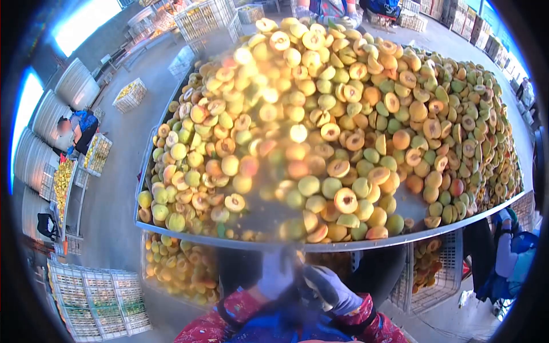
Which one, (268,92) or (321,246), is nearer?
(321,246)

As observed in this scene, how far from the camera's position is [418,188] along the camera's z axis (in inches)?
17.18

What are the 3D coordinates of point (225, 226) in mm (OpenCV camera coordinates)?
(-171, 172, 522)

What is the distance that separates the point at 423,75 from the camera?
377mm

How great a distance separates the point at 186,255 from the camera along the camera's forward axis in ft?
1.969

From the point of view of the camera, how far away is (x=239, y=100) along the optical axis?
53.3 cm

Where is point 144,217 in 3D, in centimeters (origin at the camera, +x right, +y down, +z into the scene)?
(-55.2, 18.5, 54.3)

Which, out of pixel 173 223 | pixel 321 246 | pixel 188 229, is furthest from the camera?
pixel 188 229

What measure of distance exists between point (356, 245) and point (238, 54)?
0.638 metres

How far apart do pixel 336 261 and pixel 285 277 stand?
37.1 centimetres

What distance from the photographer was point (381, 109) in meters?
0.487

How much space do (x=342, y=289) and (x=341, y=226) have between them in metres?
0.193

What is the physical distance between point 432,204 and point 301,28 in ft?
2.348

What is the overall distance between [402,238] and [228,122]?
2.118 ft

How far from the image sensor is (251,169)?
0.542 meters

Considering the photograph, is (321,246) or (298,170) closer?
(321,246)

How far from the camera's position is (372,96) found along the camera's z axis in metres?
0.483

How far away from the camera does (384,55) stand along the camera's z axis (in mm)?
389

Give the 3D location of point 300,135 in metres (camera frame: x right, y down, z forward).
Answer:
(0.064, -0.116, 0.531)

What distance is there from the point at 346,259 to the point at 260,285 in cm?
40.5

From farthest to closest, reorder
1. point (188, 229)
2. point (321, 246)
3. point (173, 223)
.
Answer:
point (188, 229), point (173, 223), point (321, 246)

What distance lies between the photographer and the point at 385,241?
0.376 m
